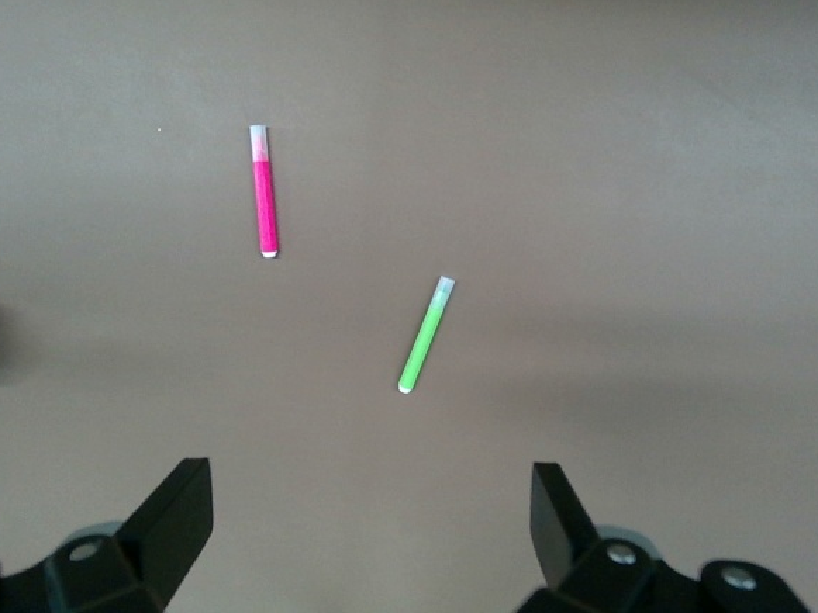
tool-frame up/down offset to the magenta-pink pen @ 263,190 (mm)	103 up
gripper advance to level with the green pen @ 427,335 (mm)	412
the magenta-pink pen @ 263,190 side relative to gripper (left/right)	left
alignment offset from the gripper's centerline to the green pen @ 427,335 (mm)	30 to the right; 49 down
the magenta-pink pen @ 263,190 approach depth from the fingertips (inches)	15.9
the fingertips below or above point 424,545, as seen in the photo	above
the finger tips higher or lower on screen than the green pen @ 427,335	lower
